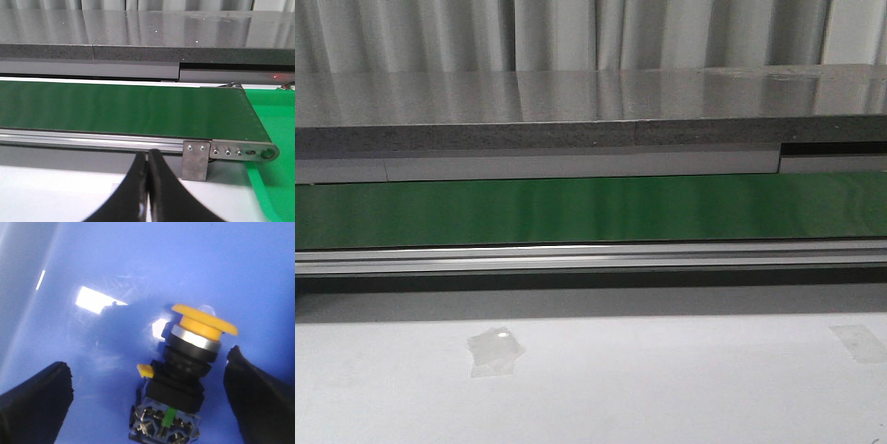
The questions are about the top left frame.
<question>The spot at pixel column 45, row 184 — depth?
(1) 56.4 cm
(2) 100.3 cm
(3) 31.7 cm
(4) 178.4 cm</question>
<answer>3</answer>
<question>Tell me the distance between the spot at pixel column 34, row 162 and the white table at column 55, row 194.
(1) 4.3 cm
(2) 8.0 cm</question>
<answer>2</answer>
<question>Camera distance of the white table at column 55, row 194?
(1) 20.5 cm
(2) 30.3 cm</question>
<answer>2</answer>
<question>how far between the spot at pixel column 45, row 184 and the spot at pixel column 141, row 59
(1) 14.7 cm
(2) 36.9 cm
(3) 23.3 cm</question>
<answer>2</answer>
<question>The spot at pixel column 95, row 207 is less than 40 cm from camera, true?
(1) No
(2) Yes</question>
<answer>2</answer>
<question>Tell me how far into the scene the spot at pixel column 257, row 131 sits, measured from the camera.
(1) 14.2 cm
(2) 29.5 cm
(3) 3.3 cm
(4) 6.8 cm</question>
<answer>2</answer>
<question>Need to know the nearer one: the spot at pixel column 221, row 144 or the spot at pixel column 34, row 162.
(1) the spot at pixel column 221, row 144
(2) the spot at pixel column 34, row 162</question>
<answer>1</answer>
<question>Find the depth of the spot at pixel column 141, row 59.
(1) 57.9 cm
(2) 105.4 cm</question>
<answer>1</answer>
